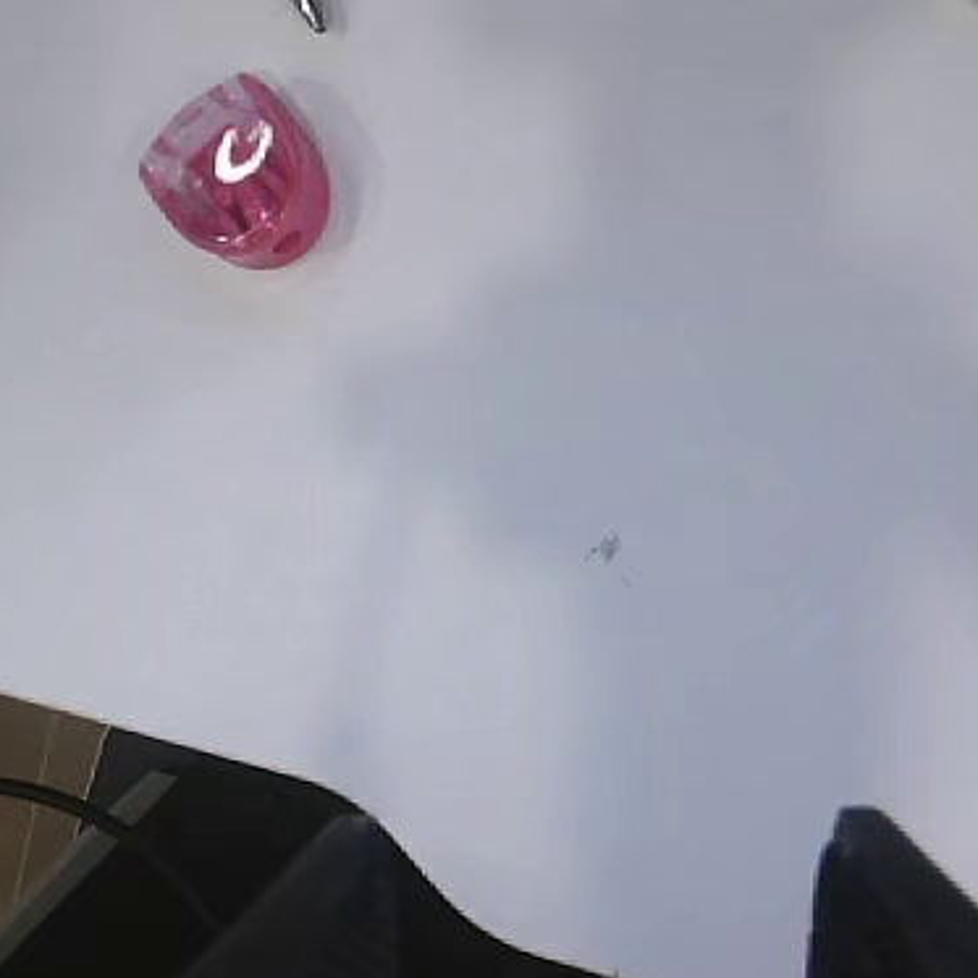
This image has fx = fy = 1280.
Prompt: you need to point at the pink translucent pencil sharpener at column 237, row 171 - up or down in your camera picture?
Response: Up.

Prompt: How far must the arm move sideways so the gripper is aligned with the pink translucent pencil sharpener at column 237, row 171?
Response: 7.7 centimetres to the left.

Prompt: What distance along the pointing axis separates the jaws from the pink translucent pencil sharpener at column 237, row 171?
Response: 20.9 centimetres from the fingertips.

